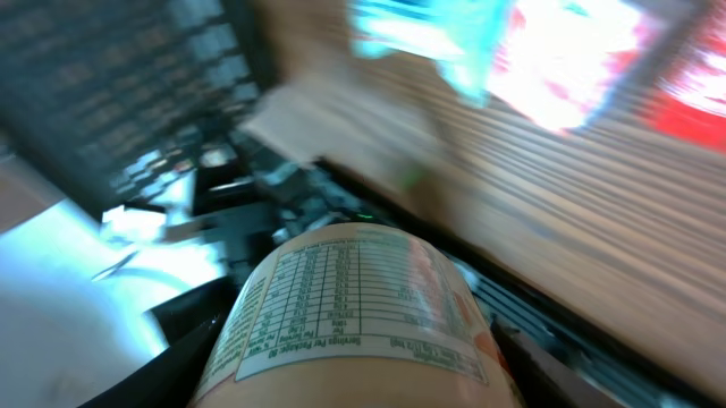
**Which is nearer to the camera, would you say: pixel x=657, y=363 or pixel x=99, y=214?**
pixel x=657, y=363

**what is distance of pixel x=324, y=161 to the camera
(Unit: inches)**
22.8

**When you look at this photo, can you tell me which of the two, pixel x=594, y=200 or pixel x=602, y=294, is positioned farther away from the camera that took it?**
pixel x=602, y=294

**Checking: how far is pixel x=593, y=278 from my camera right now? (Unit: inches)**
11.2

